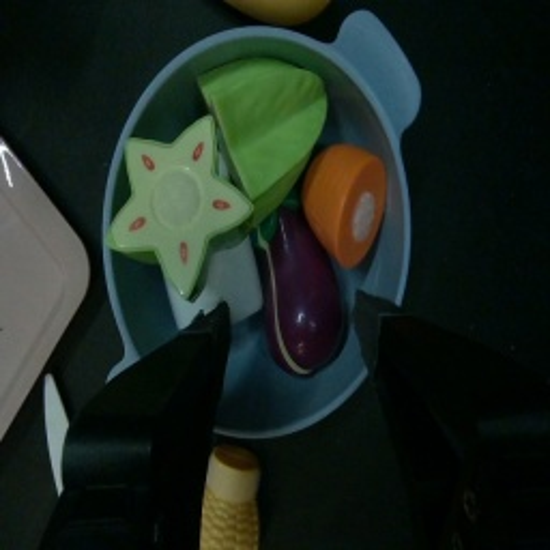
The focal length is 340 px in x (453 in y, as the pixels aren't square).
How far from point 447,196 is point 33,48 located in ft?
0.781

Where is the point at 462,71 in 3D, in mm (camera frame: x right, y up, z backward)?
(106, 86, -191)

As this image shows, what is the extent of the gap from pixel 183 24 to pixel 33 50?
3.21 inches

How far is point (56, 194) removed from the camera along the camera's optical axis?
18.4 cm

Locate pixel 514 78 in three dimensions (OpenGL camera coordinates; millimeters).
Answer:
(137, 84, -192)

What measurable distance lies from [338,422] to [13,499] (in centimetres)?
18.9

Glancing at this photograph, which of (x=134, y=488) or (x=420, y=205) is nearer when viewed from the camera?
(x=134, y=488)

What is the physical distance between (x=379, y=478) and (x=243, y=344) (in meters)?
0.103

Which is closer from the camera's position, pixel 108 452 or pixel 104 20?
pixel 108 452

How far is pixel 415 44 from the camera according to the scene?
18.9 cm

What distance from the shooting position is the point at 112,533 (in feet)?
0.214

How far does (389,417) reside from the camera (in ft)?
0.380

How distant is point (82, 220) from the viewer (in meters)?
0.186

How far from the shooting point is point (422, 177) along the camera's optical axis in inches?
7.59

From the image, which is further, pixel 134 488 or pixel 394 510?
pixel 394 510

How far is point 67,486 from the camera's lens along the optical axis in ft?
0.231

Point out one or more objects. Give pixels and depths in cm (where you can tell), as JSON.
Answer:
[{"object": "blue-grey bowl", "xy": [377, 67]}, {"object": "star fruit slice", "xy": [179, 209]}, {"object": "purple eggplant", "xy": [304, 308], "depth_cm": 15.9}]

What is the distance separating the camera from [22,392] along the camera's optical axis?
0.180 meters
